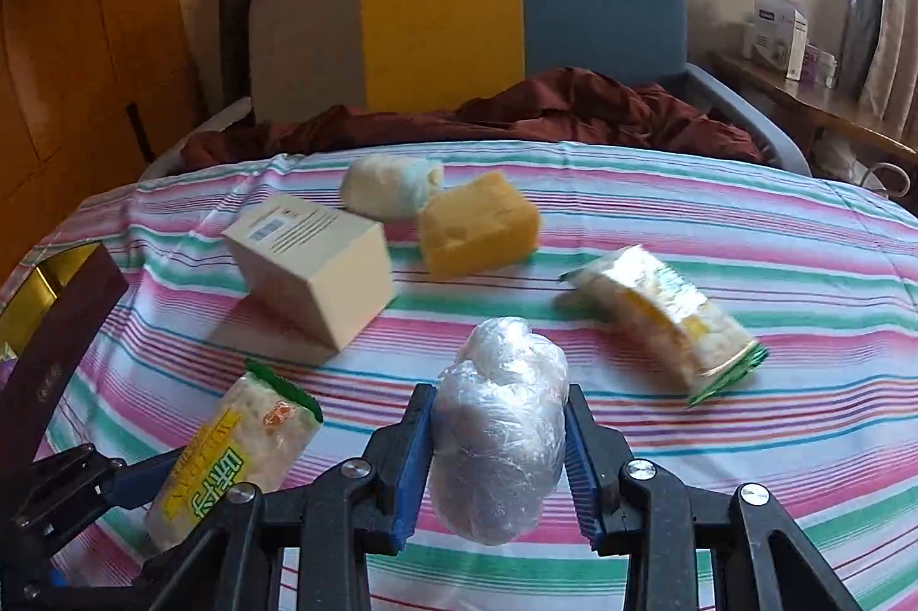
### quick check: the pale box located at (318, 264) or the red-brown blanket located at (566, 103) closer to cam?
pale box

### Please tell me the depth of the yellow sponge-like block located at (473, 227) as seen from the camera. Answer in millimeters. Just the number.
221

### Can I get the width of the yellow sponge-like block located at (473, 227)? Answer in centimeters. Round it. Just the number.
7

